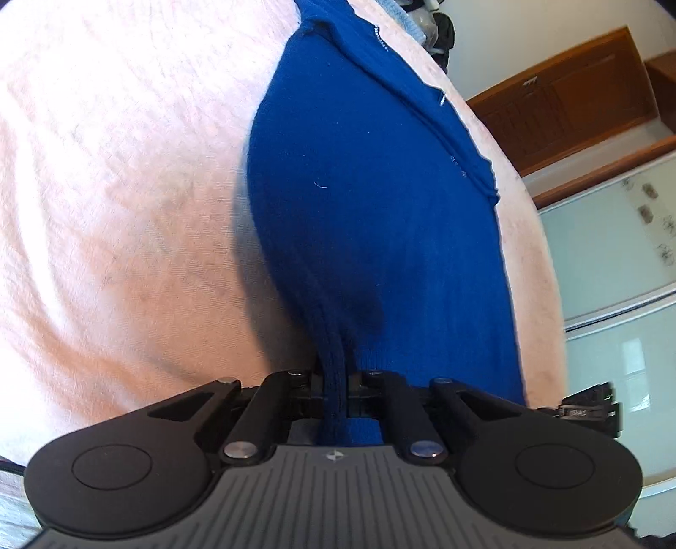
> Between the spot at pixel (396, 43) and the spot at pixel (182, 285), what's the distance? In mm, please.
A string stretched from the spot at pixel (396, 43) to the spot at pixel (182, 285) would measure 662 mm.
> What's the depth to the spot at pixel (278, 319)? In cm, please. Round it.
The camera sees the spot at pixel (278, 319) at a depth of 15 cm.
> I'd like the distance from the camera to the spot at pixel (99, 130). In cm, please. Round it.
The range from the camera to the spot at pixel (99, 130) is 10 cm.
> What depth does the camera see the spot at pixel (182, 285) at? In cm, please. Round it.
The spot at pixel (182, 285) appears at a camera distance of 12 cm.
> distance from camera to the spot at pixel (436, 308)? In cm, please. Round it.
Relative to the camera, the spot at pixel (436, 308) sits at a depth of 24 cm.
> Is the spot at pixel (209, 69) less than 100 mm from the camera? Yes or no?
No.
